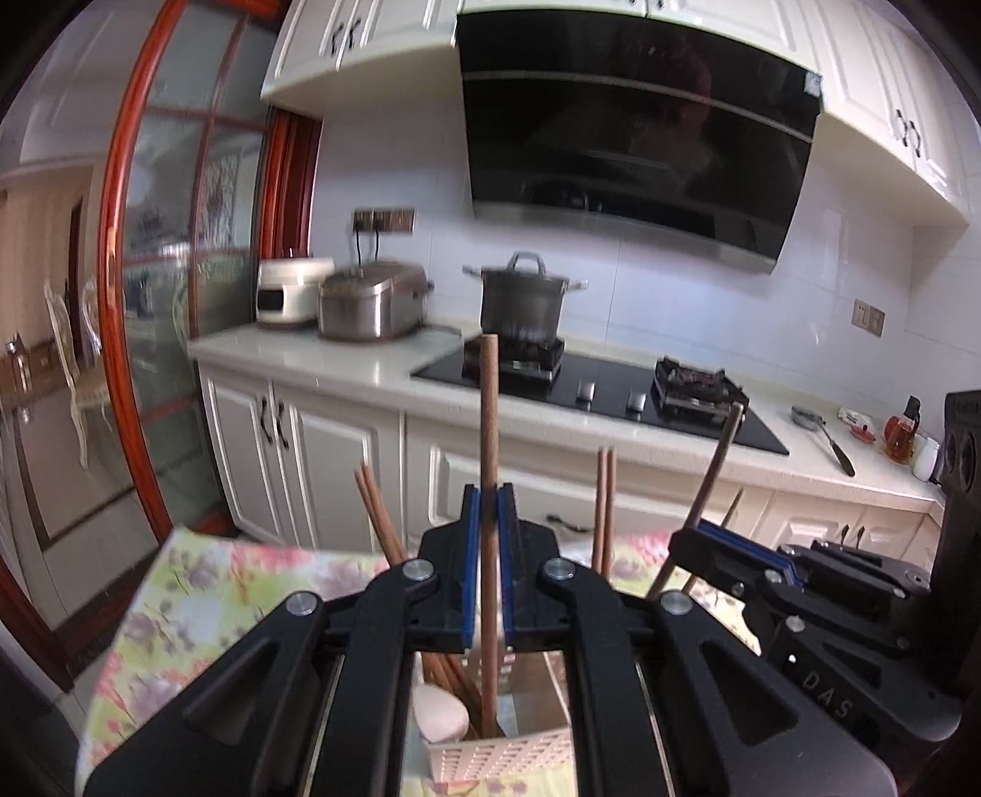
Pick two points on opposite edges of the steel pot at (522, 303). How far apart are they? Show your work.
Actual size ≈ 25.4 cm
Opposite edges: (463, 266), (558, 320)
Size in the image = √((558 - 463)² + (320 - 266)²) = 109 px
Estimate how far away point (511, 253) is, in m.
1.118
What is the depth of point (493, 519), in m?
0.118
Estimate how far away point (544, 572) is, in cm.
7.8
